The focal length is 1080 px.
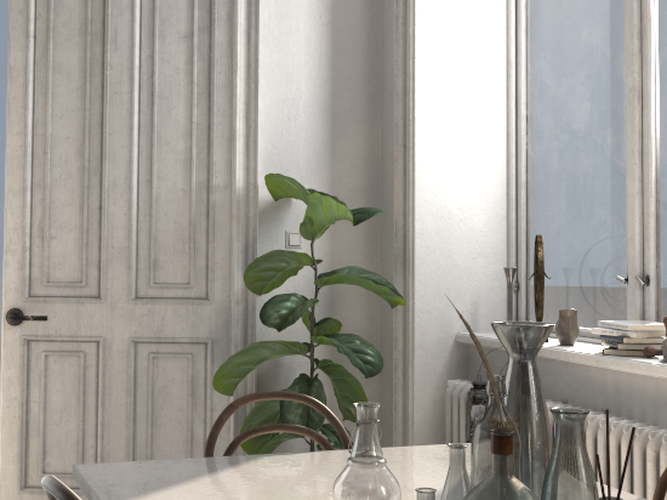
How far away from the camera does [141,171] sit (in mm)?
4827

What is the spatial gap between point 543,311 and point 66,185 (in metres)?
2.20

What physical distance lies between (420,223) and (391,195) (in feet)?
0.91

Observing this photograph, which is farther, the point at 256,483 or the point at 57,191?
the point at 57,191

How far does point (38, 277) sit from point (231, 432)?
44.1 inches

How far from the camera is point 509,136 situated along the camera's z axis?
4858mm

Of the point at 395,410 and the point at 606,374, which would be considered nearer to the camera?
the point at 606,374

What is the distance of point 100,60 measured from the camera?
15.9 feet

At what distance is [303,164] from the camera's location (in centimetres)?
491

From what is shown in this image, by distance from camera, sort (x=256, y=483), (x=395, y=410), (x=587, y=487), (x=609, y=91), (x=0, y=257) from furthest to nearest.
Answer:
1. (x=0, y=257)
2. (x=395, y=410)
3. (x=609, y=91)
4. (x=256, y=483)
5. (x=587, y=487)

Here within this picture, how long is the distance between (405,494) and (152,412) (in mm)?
2696

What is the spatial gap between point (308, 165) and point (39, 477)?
6.10 ft

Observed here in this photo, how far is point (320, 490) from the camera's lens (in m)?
2.34

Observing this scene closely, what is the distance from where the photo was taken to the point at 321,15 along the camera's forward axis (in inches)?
195

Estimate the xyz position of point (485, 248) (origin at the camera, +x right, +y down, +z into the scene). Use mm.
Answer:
(677, -10, 4836)

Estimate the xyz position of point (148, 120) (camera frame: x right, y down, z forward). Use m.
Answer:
(-0.84, -0.59, 4.83)

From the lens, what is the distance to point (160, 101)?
4.83 m

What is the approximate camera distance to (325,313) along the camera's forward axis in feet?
16.2

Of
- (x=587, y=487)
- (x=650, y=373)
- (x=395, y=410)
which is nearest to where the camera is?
(x=587, y=487)

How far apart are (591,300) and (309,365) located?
1.31 meters

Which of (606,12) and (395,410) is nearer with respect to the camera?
(606,12)

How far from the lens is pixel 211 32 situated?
4.82 m

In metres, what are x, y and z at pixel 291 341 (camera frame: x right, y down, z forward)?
(-0.18, 0.38, 4.50)
